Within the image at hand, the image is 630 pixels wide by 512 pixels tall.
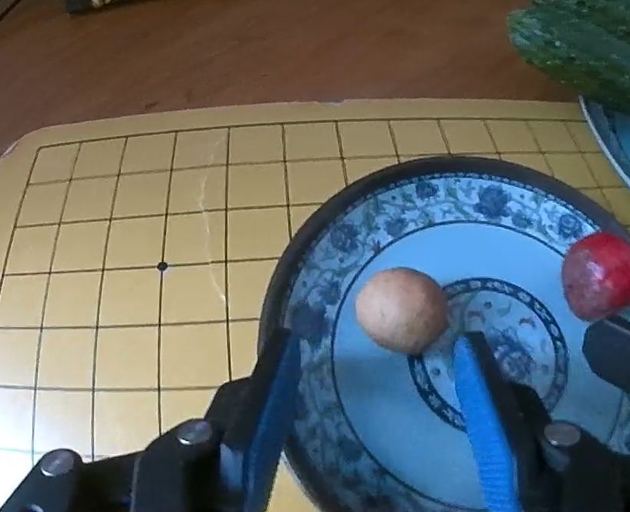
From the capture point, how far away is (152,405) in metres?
0.14

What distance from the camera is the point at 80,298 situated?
6.13 inches

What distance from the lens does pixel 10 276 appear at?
0.521ft

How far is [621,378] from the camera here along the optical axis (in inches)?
4.00

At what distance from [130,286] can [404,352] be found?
0.10 m

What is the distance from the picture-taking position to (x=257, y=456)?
3.09 inches

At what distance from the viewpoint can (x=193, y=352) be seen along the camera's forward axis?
0.15 metres

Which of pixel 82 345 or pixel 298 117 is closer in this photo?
pixel 82 345

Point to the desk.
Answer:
(317, 58)

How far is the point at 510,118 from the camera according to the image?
0.21 metres

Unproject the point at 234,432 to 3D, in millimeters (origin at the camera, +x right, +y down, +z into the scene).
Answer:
(-15, 32, 81)

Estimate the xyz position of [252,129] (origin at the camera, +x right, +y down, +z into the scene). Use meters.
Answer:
(-0.028, -0.054, 0.198)

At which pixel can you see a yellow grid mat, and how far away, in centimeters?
(85, 281), 15.9 centimeters

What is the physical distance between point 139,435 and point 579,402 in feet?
0.47

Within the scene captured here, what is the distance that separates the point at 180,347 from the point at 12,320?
6.9 cm

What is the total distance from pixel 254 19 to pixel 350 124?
0.11m

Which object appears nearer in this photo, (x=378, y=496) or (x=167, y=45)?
(x=378, y=496)

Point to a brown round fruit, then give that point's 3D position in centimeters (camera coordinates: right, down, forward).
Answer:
(402, 308), at (2.4, 1.5, 13.0)

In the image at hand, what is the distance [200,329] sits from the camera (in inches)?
5.98

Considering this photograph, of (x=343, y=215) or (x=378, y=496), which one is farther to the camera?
(x=343, y=215)
